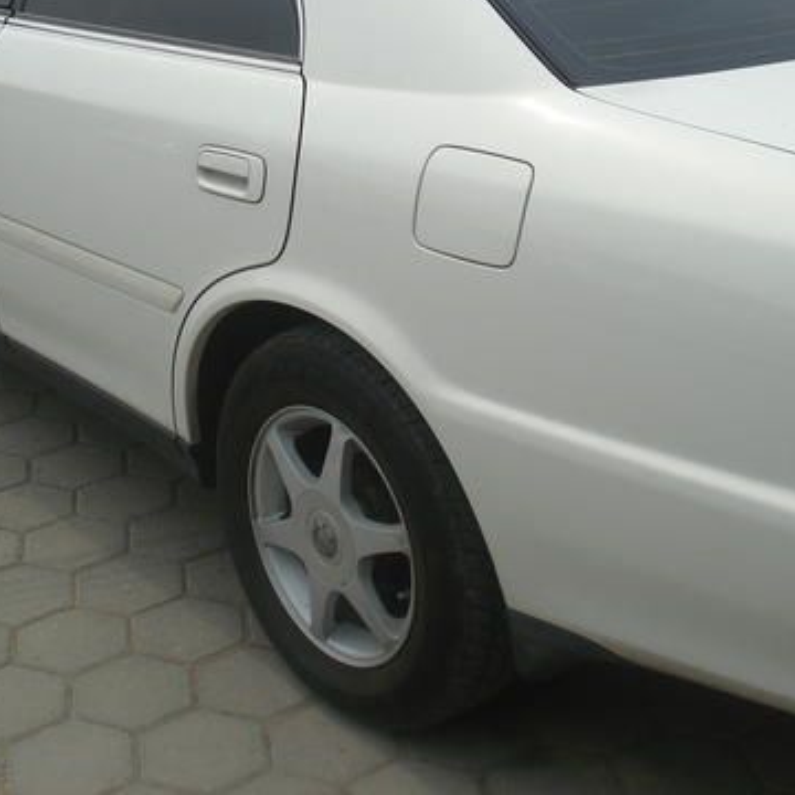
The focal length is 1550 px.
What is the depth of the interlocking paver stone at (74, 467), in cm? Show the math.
Edge pixels: (32, 480), (117, 457)
Physical size ≈ 21.9 cm
Size in the image = √((117 - 32)² + (480 - 457)²) = 88 px
Distance = focal length × physical size / size in the image = 1550 × 21.9 / 88 = 385.7 cm
